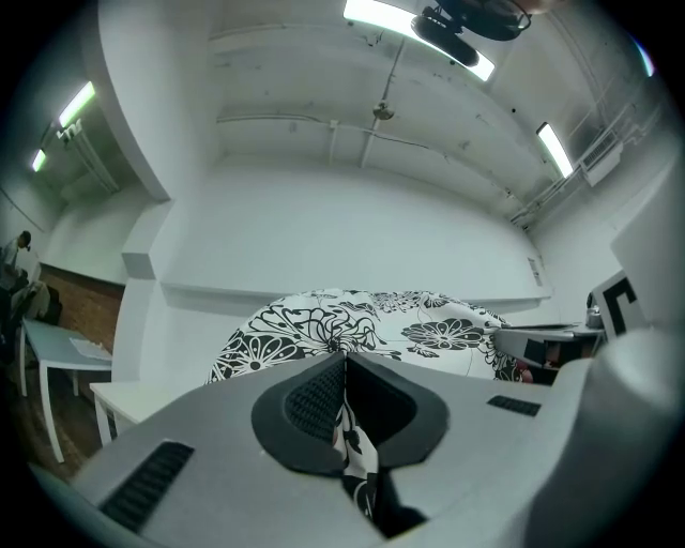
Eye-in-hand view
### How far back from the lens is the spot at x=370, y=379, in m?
0.074 metres.

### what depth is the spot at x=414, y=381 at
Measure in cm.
6.4 centimetres.

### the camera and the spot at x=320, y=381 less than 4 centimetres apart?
No.

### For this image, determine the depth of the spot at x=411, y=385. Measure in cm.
6.1 centimetres.

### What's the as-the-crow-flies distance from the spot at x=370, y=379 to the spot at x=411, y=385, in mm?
21 millimetres.

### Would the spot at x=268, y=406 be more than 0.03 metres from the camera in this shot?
Yes.

